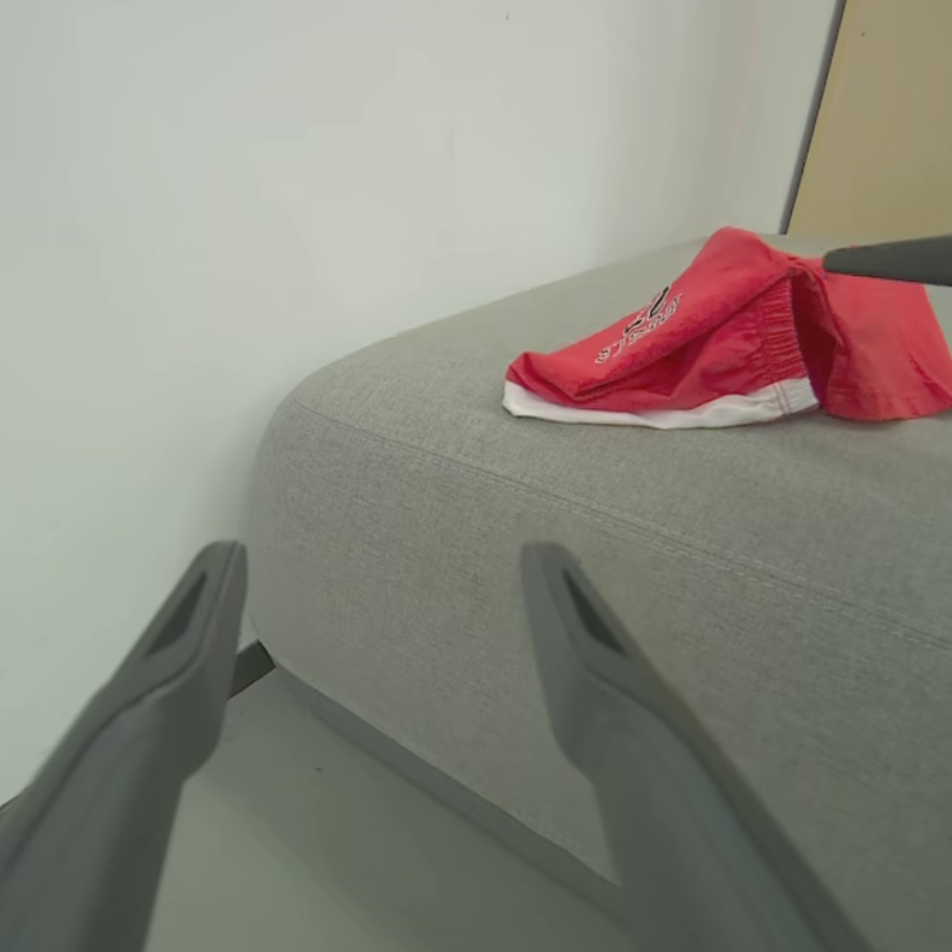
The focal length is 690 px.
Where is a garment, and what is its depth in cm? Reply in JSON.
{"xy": [771, 337], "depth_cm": 35.8}
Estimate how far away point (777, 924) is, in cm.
5.4
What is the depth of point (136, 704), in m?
0.071
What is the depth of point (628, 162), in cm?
89.3
